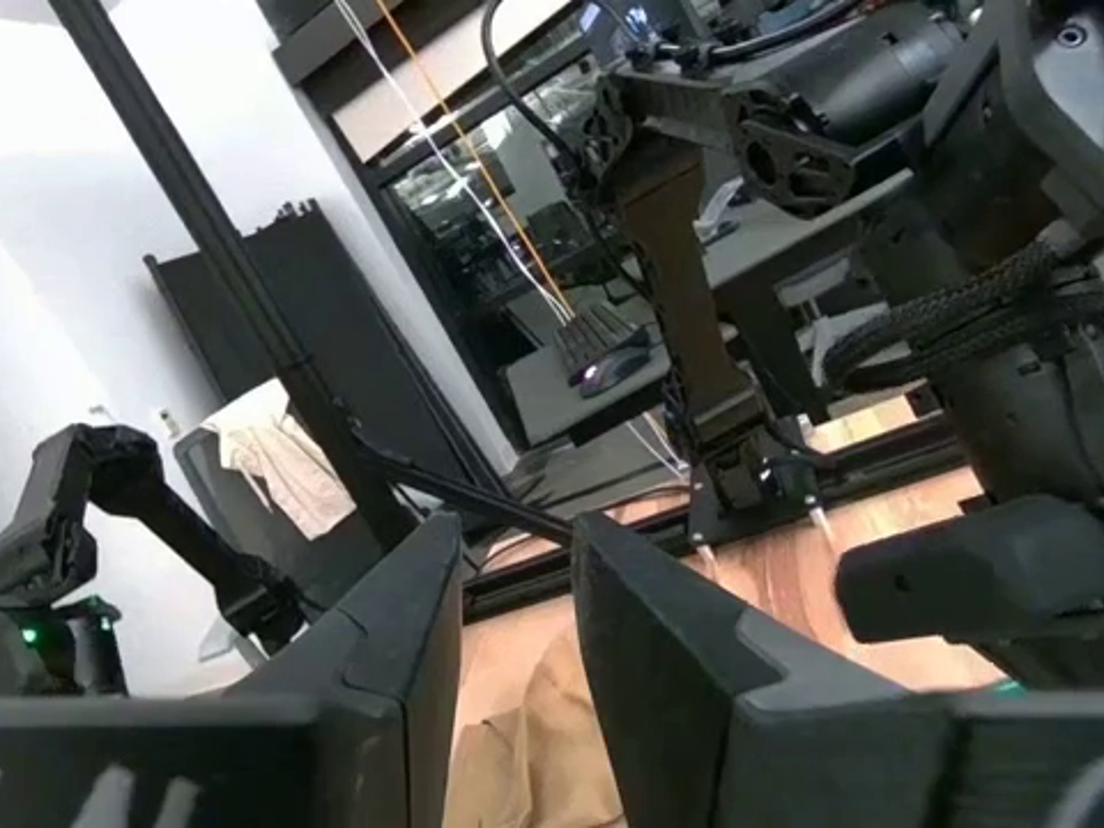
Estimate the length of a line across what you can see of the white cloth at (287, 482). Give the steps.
Physical span: about 42.9 cm
Edges: (238, 401), (319, 534)
Span in pixels = sqrt((319 - 238)^2 + (534 - 401)^2) = 156 px
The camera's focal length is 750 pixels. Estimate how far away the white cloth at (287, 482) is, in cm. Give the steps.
Distance from the camera = focal length * physical span / span in pixels = 750 * 42.9 / 156 = 206.2 cm
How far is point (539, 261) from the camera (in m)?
3.52
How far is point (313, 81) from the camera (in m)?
3.54
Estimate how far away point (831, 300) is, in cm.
315.3
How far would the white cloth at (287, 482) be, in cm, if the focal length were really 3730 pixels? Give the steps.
Distance from the camera = focal length * physical span / span in pixels = 3730 * 42.9 / 156 = 1025.8 cm
